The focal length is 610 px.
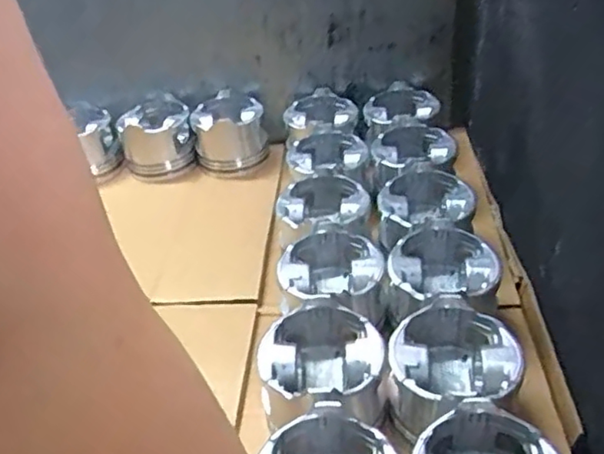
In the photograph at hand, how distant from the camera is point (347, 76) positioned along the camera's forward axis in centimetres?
89.1

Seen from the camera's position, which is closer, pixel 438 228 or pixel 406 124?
pixel 438 228

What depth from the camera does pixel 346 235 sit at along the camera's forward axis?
60.8 cm

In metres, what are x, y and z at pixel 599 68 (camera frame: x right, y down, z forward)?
(0.289, -0.153, 0.588)

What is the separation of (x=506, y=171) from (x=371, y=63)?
0.250 m

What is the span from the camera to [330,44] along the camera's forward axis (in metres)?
0.879

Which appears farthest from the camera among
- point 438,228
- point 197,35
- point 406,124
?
point 197,35

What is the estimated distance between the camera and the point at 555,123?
27.68 inches

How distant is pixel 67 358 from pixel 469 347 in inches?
17.33

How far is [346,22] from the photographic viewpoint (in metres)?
0.870

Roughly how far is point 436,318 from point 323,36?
19.66 inches

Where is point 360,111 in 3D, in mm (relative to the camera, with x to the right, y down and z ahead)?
(82, -161, 849)

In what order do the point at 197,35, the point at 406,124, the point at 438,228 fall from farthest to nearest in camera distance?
the point at 197,35 → the point at 406,124 → the point at 438,228

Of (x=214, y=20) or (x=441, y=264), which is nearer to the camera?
(x=441, y=264)

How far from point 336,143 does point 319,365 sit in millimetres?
342

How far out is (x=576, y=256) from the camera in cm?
78.4

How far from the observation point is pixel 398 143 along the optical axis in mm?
781

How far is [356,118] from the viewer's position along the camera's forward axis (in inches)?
33.14

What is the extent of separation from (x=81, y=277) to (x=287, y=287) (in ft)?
1.385

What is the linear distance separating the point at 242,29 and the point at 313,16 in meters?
0.103

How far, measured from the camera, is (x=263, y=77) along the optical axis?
888mm

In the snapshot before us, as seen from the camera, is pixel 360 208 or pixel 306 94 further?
pixel 306 94

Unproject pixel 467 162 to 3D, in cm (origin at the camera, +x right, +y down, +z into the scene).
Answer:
(22.6, -8.7, 82.4)
